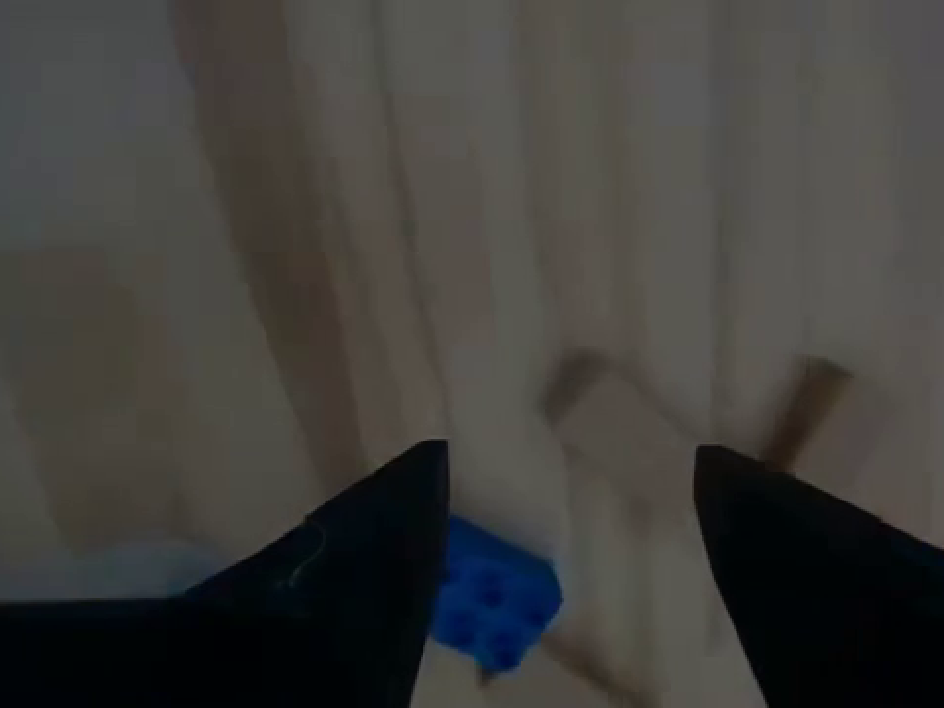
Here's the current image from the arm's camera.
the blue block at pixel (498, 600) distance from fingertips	10.6 centimeters
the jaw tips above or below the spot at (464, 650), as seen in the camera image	above
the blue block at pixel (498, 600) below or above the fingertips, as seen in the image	below
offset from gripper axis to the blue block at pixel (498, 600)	left: 1.7 centimeters, down: 8.4 centimeters
